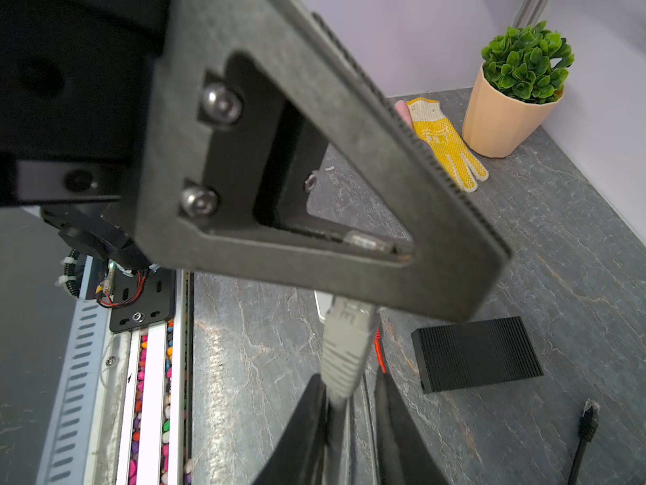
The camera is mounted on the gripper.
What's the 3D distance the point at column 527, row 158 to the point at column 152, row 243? roughly 0.630 meters
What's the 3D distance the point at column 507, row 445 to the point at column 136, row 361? roughly 0.441 meters
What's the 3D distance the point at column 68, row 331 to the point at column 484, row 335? roughly 0.516 meters
